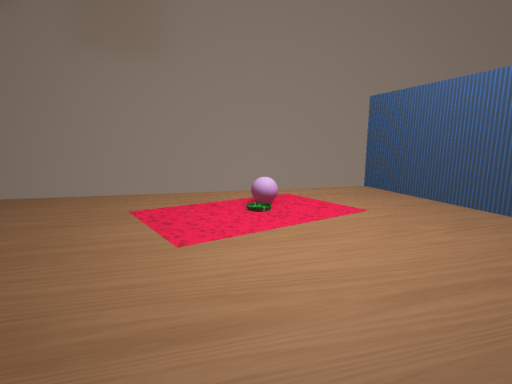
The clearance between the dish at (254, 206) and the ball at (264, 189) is 1.7cm.
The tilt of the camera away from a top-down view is 81 degrees.
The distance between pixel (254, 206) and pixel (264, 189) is 5.0cm.
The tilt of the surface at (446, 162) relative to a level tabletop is 90 degrees.
